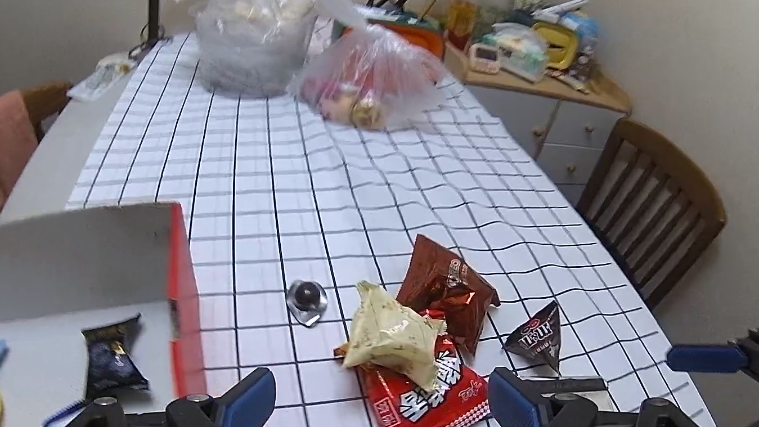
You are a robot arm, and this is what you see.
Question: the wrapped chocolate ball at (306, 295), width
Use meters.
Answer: 0.041 m

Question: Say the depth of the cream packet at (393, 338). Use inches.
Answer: 10.9 in

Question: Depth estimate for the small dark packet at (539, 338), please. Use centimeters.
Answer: 34.8 cm

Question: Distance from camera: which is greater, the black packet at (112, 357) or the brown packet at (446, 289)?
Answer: the brown packet

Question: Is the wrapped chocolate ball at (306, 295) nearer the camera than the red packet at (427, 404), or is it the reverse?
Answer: the red packet

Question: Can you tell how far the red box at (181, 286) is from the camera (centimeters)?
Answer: 24.5 cm

